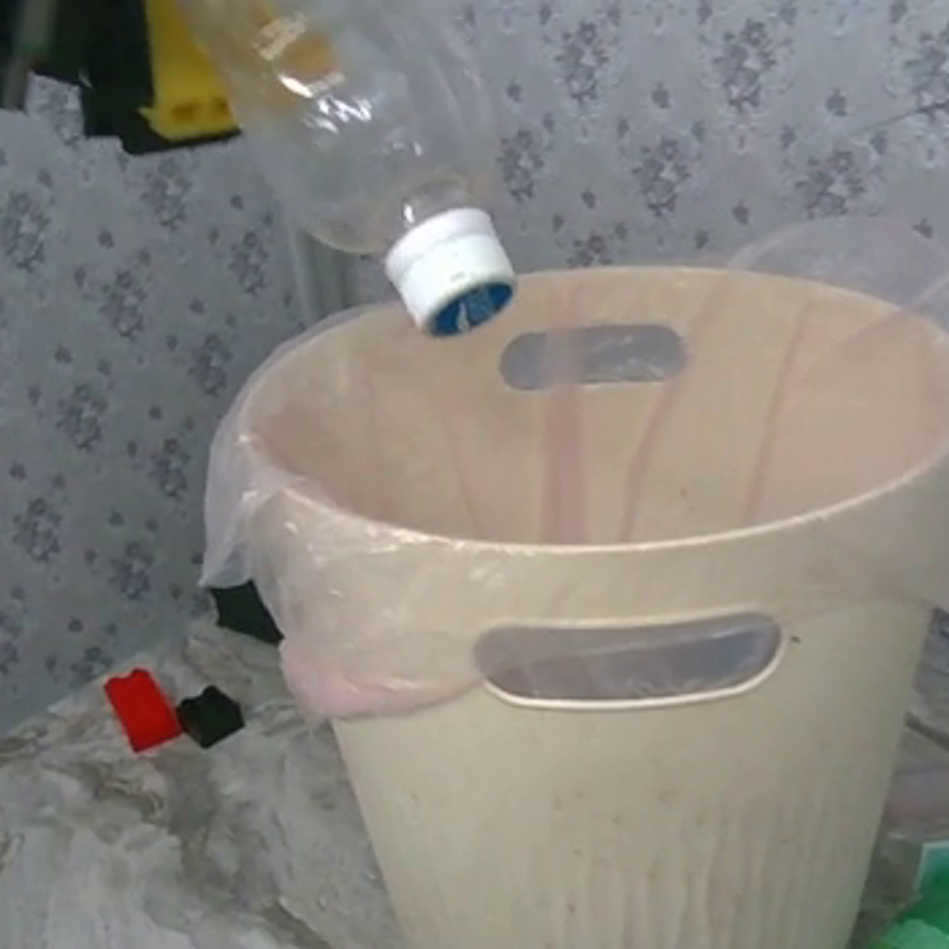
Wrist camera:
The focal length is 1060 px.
Is the arm less likely to bump nearby things while moving the white cap at column 451, row 269 than while moving the bin at column 600, row 559?
=> Yes
For the sentence 'the bin at column 600, row 559 is ___ than the white cap at column 451, row 269', which word would give a wrong statement, smaller or bigger?
=> Smaller
